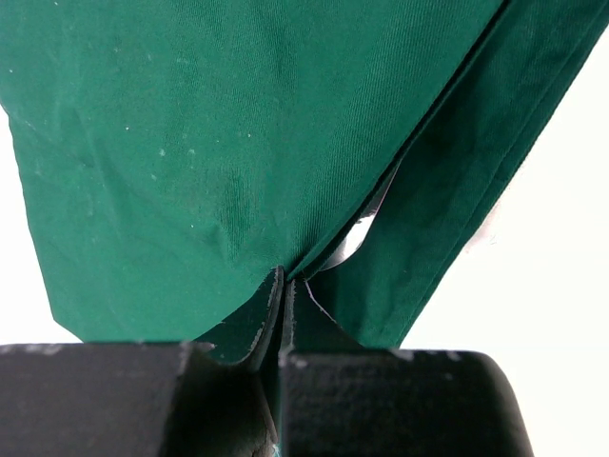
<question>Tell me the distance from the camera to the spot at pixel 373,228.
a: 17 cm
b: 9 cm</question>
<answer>a: 17 cm</answer>
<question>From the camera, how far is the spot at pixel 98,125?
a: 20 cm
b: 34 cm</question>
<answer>a: 20 cm</answer>
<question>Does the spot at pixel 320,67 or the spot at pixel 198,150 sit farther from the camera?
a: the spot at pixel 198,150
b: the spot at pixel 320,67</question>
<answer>a: the spot at pixel 198,150</answer>
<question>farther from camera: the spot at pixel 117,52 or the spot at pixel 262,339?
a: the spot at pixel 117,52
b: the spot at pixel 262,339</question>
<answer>a: the spot at pixel 117,52</answer>
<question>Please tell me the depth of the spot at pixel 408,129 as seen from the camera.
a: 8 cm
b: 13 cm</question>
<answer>b: 13 cm</answer>
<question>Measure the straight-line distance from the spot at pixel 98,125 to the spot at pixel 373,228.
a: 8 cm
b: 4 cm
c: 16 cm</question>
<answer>c: 16 cm</answer>
